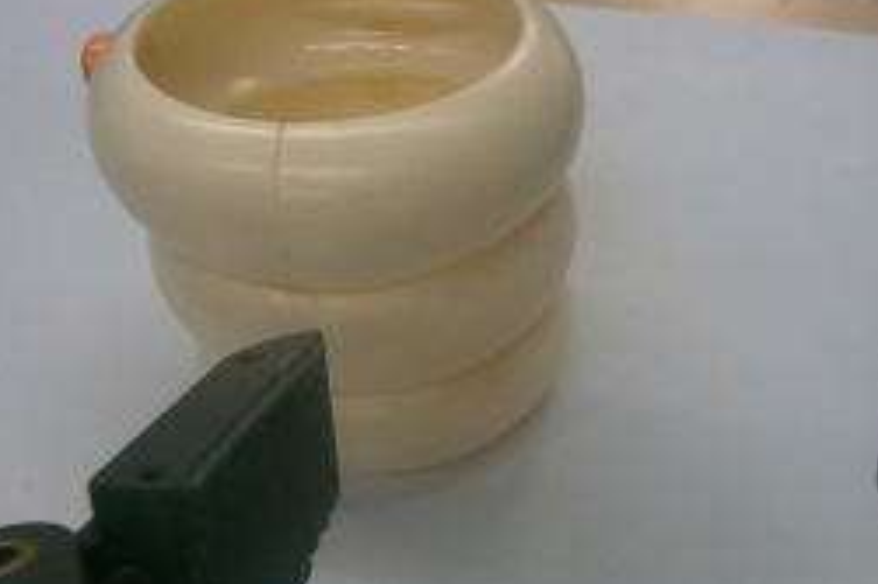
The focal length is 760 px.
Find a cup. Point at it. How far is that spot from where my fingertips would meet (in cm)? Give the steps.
Where the fingertips would meet: pixel (615, 425), depth: about 11.2 cm
Cup: pixel (341, 225), depth: about 13.3 cm
Ahead = object depth - fingertip depth = 13.3 - 11.2 = 2.1 cm
Right of the fingertips: about -4.6 cm
Down from the fingertips: about -3.4 cm
Distance = sqrt(ahead^2 + right^2 + down^2) = sqrt(2.1^2 + (-4.6)^2 + (-3.4)^2) = 6.1 cm
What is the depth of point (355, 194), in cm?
13.1
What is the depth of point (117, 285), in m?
0.246
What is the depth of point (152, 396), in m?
0.216
